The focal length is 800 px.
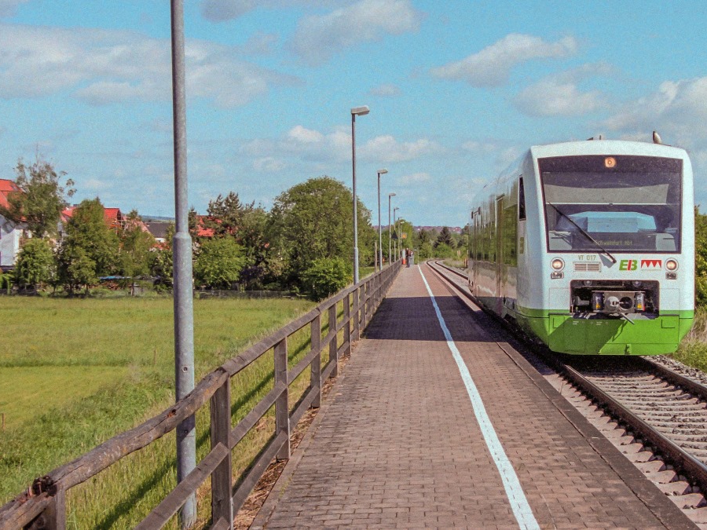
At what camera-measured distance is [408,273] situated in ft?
229

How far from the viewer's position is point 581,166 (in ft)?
40.0

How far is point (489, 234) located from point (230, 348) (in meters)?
14.4

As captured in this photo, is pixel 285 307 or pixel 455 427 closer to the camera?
pixel 455 427

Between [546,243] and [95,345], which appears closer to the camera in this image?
[546,243]

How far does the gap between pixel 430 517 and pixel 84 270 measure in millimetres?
78367

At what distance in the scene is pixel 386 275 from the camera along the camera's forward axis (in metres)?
34.6

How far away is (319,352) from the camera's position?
9018 millimetres

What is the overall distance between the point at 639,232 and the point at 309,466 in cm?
709

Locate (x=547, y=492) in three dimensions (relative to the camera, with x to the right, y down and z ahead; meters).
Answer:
(1.47, 1.72, 6.02)

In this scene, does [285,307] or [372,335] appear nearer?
[372,335]

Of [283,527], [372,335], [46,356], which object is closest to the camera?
[283,527]

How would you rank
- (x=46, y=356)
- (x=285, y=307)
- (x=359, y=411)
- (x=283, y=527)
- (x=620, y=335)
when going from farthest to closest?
(x=285, y=307)
(x=46, y=356)
(x=620, y=335)
(x=359, y=411)
(x=283, y=527)

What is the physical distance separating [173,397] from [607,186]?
9901 millimetres

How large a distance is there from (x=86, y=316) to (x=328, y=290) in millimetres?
25736

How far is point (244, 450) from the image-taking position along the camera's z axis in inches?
321

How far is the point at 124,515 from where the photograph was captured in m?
6.64

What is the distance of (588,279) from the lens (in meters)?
11.8

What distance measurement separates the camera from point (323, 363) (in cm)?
1318

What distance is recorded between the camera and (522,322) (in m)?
13.3

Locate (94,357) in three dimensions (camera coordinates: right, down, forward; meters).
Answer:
(-11.52, 4.13, 36.39)

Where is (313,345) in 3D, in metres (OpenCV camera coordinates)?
(-0.45, 0.91, 9.02)

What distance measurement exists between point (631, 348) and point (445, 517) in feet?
23.2
